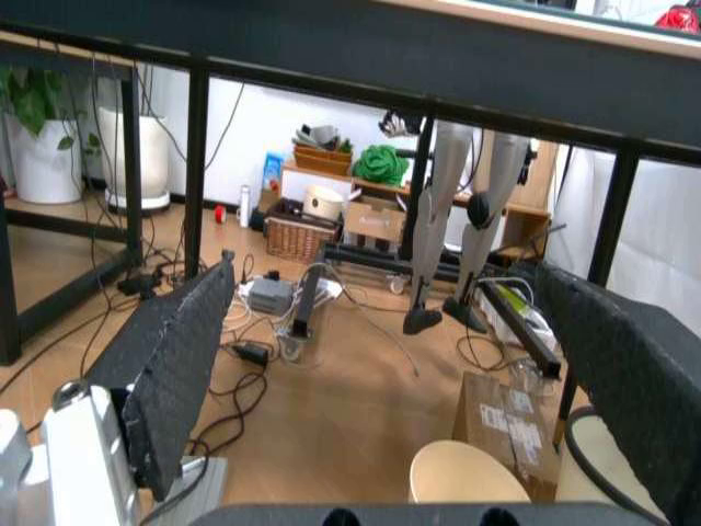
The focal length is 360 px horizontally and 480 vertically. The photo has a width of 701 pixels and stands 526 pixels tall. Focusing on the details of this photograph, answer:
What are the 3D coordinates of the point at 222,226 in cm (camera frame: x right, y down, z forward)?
(-88.9, -20.1, 251.1)

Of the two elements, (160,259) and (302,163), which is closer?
(160,259)

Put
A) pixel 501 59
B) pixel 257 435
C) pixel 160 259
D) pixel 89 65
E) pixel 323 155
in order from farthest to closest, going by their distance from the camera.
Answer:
pixel 323 155 > pixel 160 259 > pixel 89 65 > pixel 257 435 > pixel 501 59

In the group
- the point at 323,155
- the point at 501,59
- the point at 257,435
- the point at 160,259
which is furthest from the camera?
the point at 323,155

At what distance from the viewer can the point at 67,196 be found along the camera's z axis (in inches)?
91.40

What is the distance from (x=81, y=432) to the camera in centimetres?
6.3

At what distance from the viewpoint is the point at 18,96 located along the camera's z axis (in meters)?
2.062

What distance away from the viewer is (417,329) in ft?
4.311

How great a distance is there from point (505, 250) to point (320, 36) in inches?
98.39

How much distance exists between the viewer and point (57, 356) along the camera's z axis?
3.822ft

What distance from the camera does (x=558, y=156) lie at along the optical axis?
226.4cm

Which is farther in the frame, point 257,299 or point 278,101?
point 278,101

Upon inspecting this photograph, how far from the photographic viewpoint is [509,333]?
1709 millimetres

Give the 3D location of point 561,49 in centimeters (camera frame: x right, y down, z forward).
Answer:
(13.7, -10.3, 22.4)

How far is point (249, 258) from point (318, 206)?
478 millimetres

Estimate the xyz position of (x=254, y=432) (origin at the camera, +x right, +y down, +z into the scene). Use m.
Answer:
(-0.278, 0.377, 1.050)

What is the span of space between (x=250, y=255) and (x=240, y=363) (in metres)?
0.927

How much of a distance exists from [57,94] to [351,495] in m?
2.508

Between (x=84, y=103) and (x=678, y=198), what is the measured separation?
10.832 ft

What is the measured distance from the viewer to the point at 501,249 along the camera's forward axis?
2462mm

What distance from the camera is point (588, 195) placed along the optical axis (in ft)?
6.558

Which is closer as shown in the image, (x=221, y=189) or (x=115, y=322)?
(x=115, y=322)

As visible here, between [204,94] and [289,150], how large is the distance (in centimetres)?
174.1
